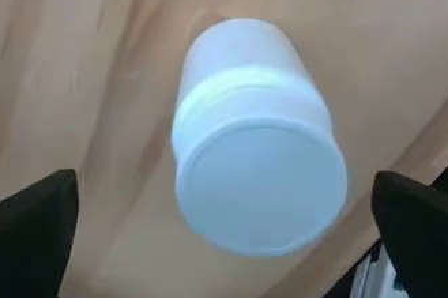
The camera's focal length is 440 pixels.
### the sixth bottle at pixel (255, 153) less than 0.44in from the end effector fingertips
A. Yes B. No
B.

